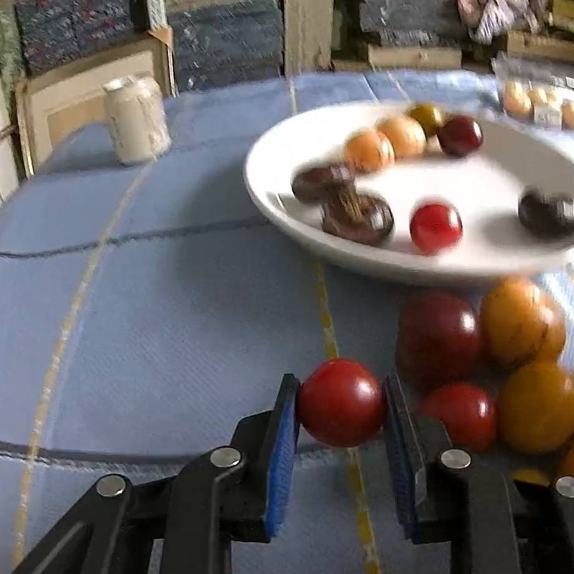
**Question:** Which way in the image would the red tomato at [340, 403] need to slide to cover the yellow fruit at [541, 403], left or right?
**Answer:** right

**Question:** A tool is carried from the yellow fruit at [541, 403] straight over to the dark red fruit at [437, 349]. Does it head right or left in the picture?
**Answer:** left

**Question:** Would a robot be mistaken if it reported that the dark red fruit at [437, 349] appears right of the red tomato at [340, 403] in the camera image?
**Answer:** no

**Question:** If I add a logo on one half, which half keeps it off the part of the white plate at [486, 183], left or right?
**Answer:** left

